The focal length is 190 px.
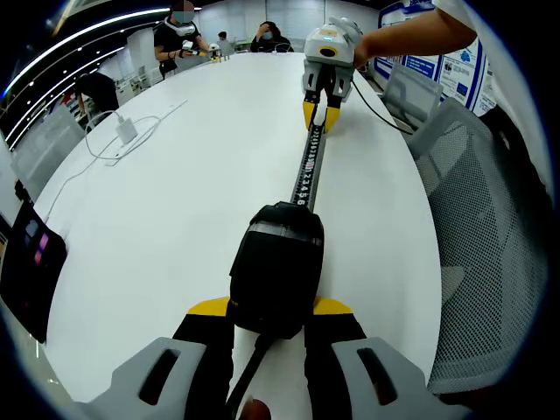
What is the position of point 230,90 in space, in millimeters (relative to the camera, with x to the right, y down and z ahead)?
(-130, -360, 452)

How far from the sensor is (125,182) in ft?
0.78

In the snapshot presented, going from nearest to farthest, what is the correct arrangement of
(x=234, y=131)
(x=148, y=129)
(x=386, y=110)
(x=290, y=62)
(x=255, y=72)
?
(x=234, y=131)
(x=148, y=129)
(x=386, y=110)
(x=255, y=72)
(x=290, y=62)

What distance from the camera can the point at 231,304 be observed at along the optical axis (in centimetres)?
9.2

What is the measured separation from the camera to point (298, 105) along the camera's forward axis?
365 mm

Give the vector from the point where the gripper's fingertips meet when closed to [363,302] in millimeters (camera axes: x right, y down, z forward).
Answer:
(78, 24, 26)

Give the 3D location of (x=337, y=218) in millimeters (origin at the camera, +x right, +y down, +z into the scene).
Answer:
(68, 7, 193)

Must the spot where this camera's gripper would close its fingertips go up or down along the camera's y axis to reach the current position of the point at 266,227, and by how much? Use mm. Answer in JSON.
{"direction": "up", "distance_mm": 52}

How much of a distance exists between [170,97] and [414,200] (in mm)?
748

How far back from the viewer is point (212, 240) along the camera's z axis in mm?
181

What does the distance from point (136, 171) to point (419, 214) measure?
447mm

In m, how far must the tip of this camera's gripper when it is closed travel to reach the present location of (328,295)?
0.06

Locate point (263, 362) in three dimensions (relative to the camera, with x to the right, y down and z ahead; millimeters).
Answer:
(-9, 121, 112)

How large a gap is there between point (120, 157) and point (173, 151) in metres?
0.16

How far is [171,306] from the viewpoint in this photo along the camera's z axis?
0.457ft

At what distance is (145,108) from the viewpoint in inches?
18.34

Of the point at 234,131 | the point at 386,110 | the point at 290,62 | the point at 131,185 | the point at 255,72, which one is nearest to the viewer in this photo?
the point at 131,185

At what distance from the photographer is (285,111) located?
13.48 inches

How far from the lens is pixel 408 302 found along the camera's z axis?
13.5 cm

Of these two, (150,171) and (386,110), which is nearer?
(150,171)

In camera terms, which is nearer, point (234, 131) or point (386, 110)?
point (234, 131)

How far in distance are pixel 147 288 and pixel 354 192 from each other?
0.861ft

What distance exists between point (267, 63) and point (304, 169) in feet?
2.97

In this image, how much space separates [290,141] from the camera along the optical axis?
275 millimetres

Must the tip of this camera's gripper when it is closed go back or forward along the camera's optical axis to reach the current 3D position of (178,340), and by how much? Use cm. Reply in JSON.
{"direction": "back", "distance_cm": 5.8}

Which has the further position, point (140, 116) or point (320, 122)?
point (140, 116)

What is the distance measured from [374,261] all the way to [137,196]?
0.32 m
